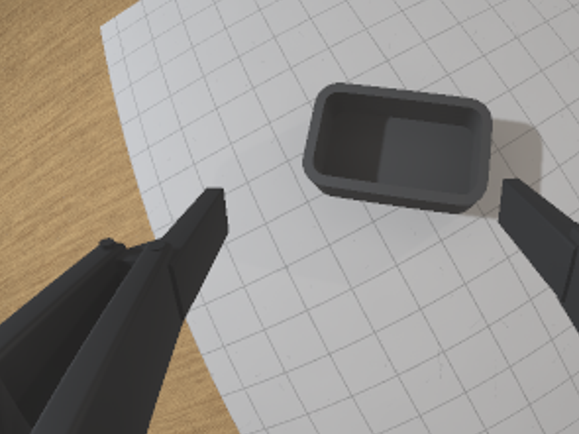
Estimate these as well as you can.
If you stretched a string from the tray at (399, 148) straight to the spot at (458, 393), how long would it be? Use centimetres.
19.1 cm
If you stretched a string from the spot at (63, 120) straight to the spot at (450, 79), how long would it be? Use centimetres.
127.3 cm
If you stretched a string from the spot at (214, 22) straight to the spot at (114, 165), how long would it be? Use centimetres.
87.9 cm
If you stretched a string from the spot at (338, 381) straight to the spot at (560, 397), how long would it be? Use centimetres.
16.8 cm
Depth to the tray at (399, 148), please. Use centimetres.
30.5 cm
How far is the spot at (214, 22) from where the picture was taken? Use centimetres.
36.6 cm
